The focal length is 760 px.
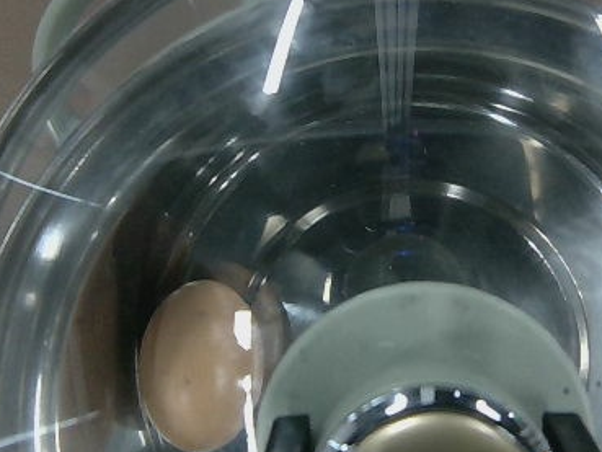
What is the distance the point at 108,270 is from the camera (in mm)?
232

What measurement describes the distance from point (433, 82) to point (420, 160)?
0.044m

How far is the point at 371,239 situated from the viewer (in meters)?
0.292

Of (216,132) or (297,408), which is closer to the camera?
(297,408)

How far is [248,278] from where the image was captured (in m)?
0.288

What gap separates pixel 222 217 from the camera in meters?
0.275

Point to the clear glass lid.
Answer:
[496,118]

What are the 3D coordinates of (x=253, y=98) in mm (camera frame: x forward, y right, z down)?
(232, -14, -39)

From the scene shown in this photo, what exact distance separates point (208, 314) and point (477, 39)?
0.127 m

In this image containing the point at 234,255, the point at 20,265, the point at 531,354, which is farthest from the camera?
the point at 234,255

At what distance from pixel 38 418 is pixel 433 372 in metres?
0.121

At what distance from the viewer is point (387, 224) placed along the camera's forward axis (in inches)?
11.42

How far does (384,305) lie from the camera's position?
165 mm

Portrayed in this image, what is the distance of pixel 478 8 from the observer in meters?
0.202

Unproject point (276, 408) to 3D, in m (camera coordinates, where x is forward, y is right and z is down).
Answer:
(0.166, -0.005, 0.039)

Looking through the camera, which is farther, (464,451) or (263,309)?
(263,309)

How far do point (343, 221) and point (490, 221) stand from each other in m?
0.056

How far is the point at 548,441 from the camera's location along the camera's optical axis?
142 mm
